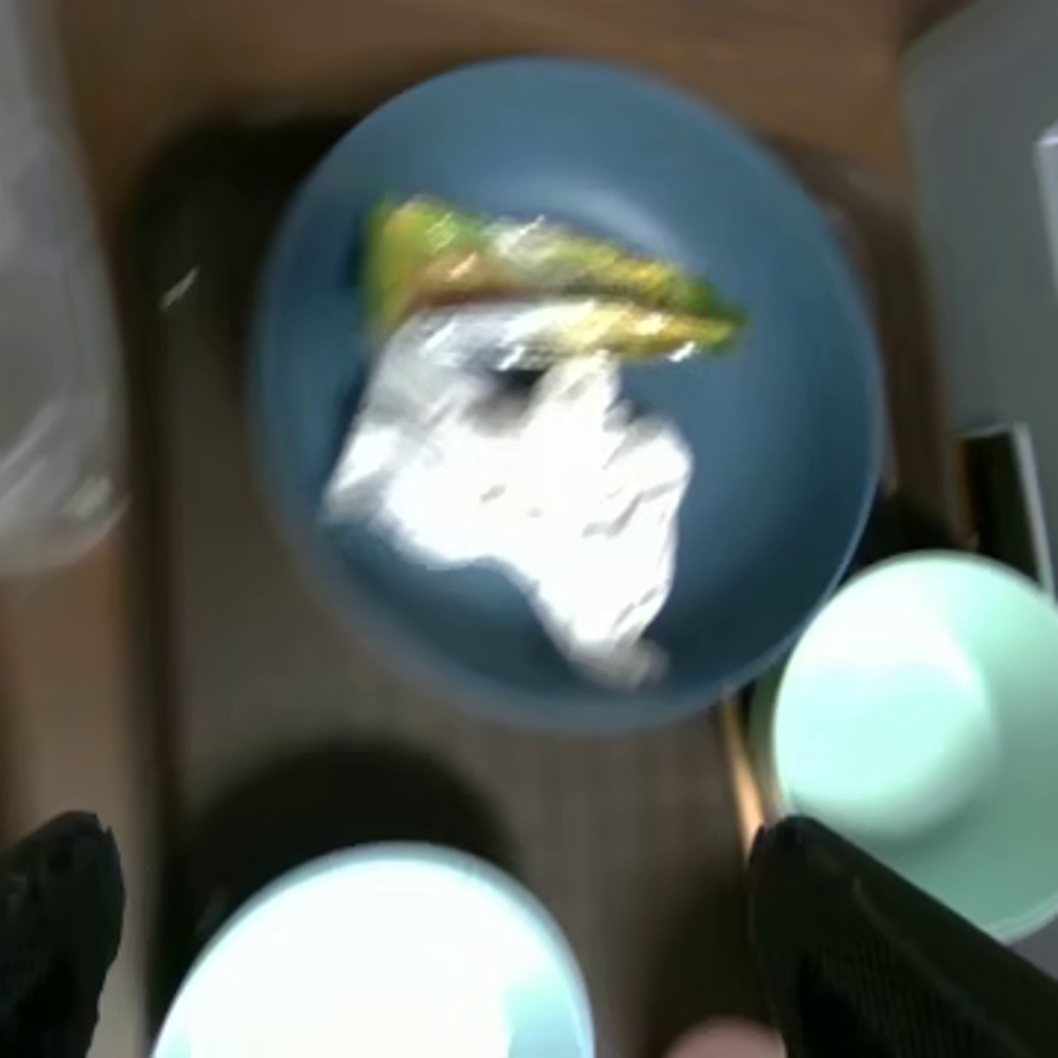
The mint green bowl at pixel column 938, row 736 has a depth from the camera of 34.6 cm.
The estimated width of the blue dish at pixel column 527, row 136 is 19.9 cm.
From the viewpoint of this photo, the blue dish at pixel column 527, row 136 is 30.7 cm away.
